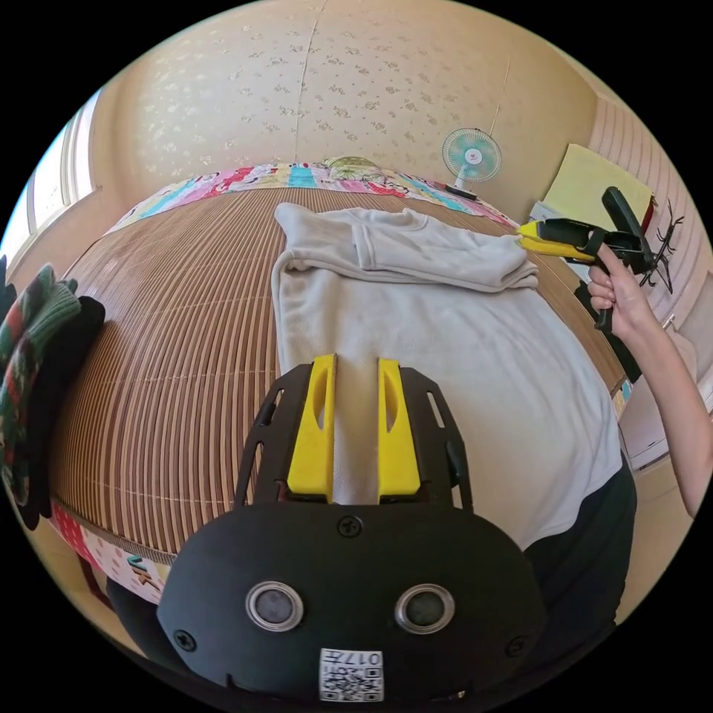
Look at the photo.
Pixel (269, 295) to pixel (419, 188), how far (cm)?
Somewhere around 135.1cm.
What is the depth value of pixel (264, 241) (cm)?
About 35.0cm from the camera.
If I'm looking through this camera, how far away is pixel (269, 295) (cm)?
Roughly 26.0cm from the viewpoint.
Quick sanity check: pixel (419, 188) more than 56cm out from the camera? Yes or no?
yes
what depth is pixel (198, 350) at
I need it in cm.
The depth is 19.5cm.
